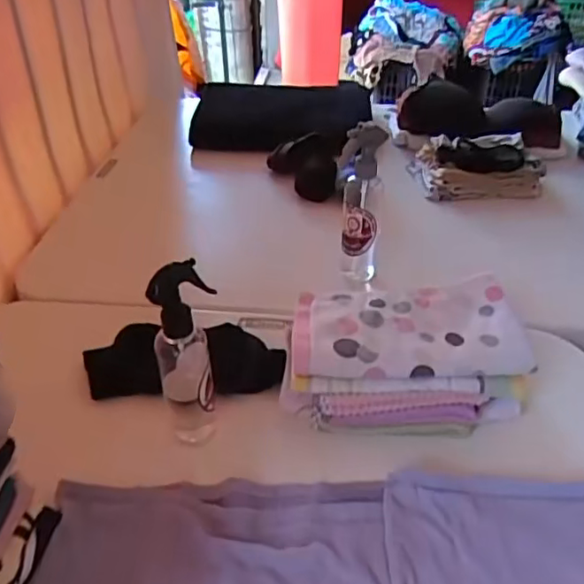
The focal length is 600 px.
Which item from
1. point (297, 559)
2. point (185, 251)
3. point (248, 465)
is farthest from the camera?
point (185, 251)

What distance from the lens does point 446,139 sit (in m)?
0.980

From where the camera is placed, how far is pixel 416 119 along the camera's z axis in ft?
3.688

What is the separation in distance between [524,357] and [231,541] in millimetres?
316

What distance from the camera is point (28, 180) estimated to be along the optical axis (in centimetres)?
90.8

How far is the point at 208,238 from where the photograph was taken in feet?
3.471

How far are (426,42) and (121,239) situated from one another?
6.965 ft

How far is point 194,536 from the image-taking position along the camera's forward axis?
49.5cm

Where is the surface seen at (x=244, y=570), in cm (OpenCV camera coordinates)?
(-3.8, 22.3, 48.0)

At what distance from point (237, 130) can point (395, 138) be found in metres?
0.313

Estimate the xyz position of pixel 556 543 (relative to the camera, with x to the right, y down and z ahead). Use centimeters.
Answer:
(22.0, 21.0, 49.9)

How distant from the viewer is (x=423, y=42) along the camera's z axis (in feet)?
8.748

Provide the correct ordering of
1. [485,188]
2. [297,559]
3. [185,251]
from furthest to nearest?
[185,251] > [485,188] > [297,559]

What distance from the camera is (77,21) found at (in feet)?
3.379

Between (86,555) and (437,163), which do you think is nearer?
(86,555)

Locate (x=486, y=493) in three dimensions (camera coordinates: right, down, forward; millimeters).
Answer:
(173, 179, 533)

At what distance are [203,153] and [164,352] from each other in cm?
69.2

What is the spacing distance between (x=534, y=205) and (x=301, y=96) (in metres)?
0.500

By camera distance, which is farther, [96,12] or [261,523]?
[96,12]

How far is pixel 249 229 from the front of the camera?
1032 mm

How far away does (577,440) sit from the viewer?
655 mm

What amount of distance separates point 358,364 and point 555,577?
0.233 m

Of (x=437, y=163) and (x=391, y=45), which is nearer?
(x=437, y=163)
